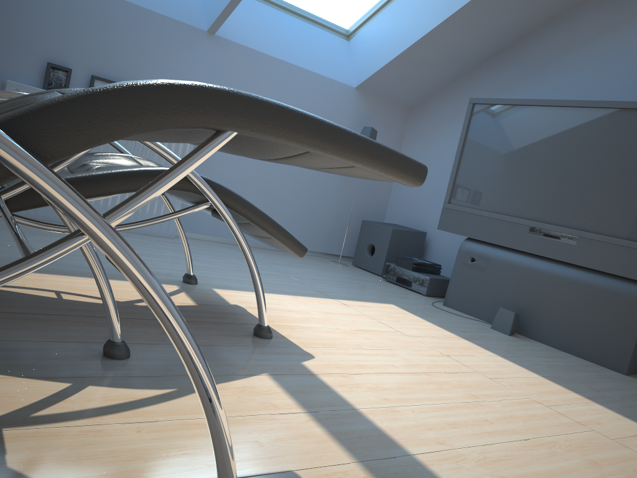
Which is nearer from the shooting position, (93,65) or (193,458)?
(193,458)

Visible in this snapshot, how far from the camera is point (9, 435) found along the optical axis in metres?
1.05

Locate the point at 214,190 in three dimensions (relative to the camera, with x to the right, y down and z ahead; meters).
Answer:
(-0.36, -0.17, 1.90)

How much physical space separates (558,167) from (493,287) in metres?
0.84

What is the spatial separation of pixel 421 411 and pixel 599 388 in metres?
1.24

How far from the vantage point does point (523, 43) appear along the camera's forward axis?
4239 millimetres

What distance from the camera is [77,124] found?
72 centimetres

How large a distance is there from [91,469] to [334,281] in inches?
111

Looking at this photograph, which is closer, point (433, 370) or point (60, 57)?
point (433, 370)

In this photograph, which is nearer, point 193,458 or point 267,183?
point 193,458

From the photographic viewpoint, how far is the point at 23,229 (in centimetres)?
306

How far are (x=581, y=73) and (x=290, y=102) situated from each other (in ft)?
7.01

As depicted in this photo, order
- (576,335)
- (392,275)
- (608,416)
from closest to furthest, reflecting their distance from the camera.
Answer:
(608,416)
(576,335)
(392,275)

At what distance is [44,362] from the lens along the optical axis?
55.6 inches

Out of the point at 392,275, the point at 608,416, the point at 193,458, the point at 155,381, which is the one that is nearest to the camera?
the point at 193,458

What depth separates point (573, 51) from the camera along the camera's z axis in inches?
153

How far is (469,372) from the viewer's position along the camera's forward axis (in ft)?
7.36

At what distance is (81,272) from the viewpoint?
2408 mm

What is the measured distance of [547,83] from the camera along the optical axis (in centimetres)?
403

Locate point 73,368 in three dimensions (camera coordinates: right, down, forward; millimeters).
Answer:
(-630, 332, 1420)

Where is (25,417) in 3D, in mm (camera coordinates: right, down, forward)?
(-600, 366, 1131)

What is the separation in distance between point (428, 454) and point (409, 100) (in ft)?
13.4

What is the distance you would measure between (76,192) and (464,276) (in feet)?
10.7
